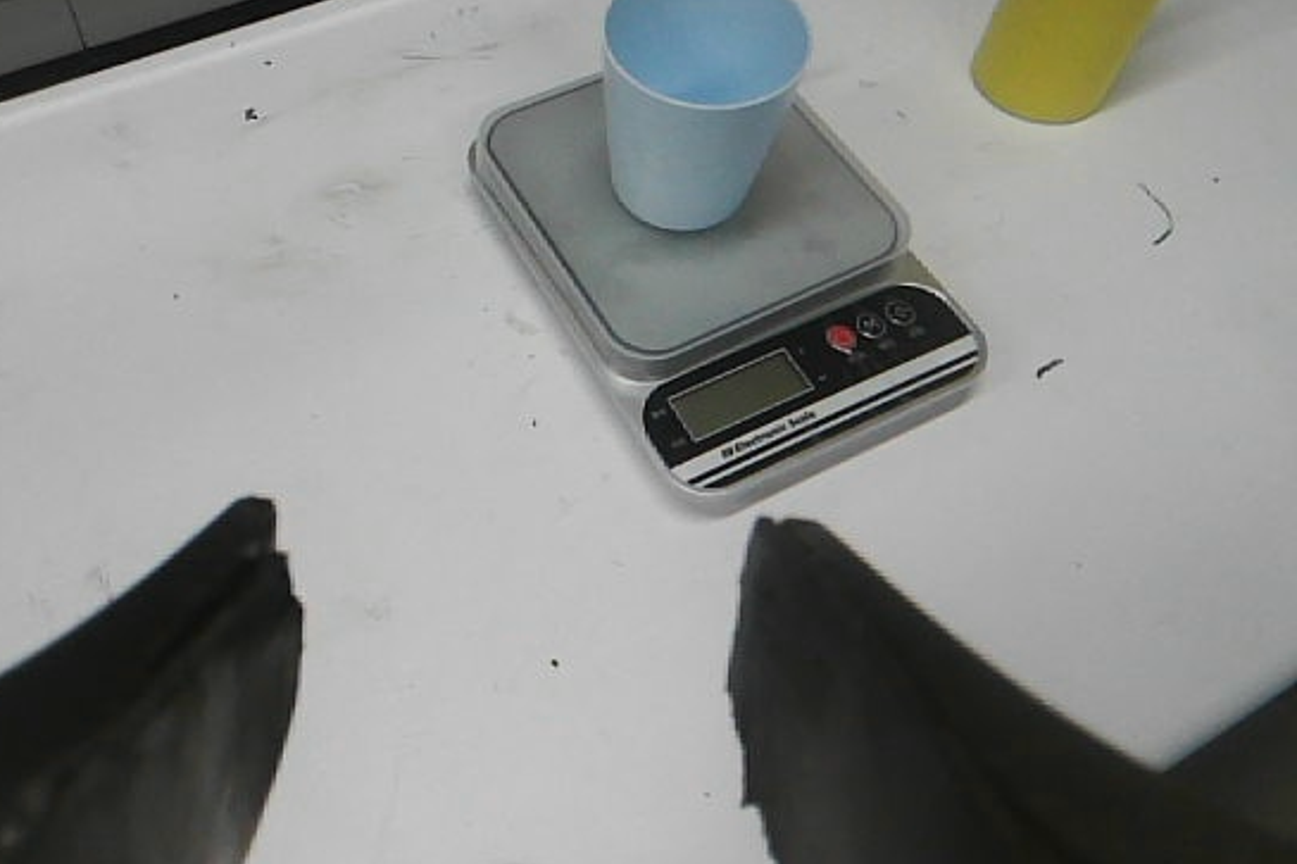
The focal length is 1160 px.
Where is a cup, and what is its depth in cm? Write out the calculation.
Position in the image: (707, 41)
Edges: (605, 97), (791, 97)
Size in the image = 791 - 605 = 186 px
Physical size: about 6.6 cm
Distance = focal length * physical size / size in the image = 1160 * 6.6 / 186 = 41.2 cm
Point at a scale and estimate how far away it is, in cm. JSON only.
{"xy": [765, 343], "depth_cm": 45.8}
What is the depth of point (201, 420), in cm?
45.9
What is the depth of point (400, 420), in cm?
46.1
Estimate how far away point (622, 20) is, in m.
0.435
